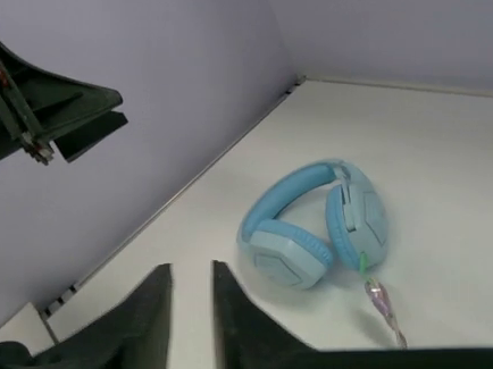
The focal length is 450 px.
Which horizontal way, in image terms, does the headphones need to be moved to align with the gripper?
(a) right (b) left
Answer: (b) left
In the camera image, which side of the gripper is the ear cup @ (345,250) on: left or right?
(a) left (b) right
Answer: (b) right
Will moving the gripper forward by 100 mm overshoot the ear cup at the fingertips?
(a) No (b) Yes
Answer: (a) No
